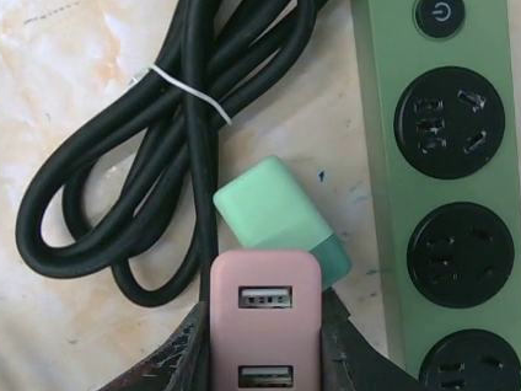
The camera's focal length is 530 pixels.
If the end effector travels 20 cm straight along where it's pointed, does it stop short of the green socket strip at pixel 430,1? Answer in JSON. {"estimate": false}
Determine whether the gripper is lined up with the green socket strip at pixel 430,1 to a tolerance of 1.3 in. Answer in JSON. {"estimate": false}
